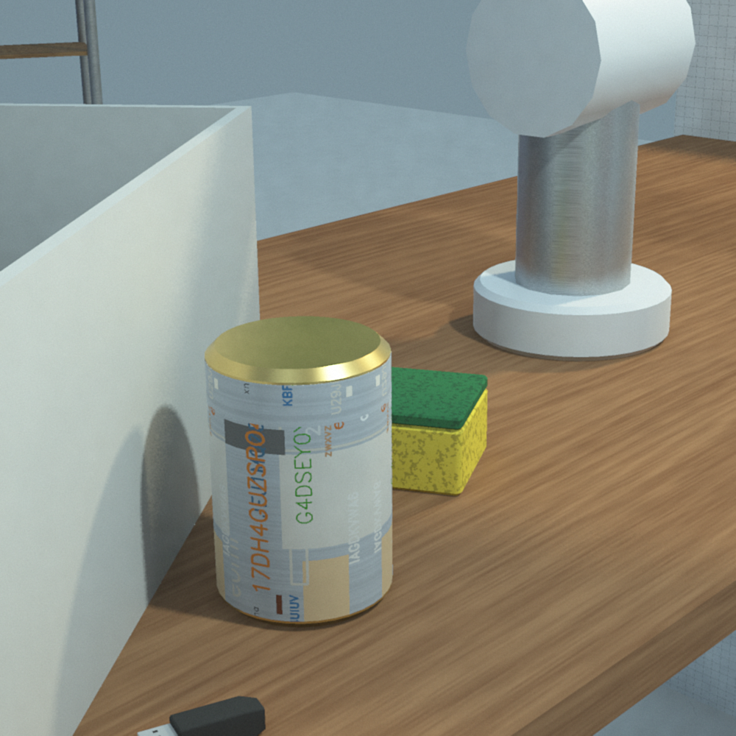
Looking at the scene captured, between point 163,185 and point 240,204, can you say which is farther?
point 240,204

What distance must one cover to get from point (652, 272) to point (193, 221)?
0.393 m

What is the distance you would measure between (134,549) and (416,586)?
0.395 feet

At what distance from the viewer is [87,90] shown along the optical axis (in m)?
2.627

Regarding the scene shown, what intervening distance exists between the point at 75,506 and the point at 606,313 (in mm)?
443

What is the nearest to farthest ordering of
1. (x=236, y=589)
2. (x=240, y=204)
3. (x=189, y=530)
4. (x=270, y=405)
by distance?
(x=270, y=405)
(x=236, y=589)
(x=189, y=530)
(x=240, y=204)

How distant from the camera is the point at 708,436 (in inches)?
28.73

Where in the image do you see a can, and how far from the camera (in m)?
[301,468], 0.521 m

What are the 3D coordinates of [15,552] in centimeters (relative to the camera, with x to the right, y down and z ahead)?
(-10.9, 5.7, 42.3)

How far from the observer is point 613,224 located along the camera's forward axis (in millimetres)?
847

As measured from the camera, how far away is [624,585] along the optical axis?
0.578 m

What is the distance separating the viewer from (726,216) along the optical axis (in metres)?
1.199

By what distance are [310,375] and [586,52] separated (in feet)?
1.166

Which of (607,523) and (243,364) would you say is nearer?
(243,364)

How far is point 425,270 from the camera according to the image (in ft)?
3.432

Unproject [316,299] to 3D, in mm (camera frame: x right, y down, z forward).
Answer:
(-36, -49, 976)

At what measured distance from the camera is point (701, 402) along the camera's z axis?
777 millimetres

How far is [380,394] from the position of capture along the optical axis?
532mm
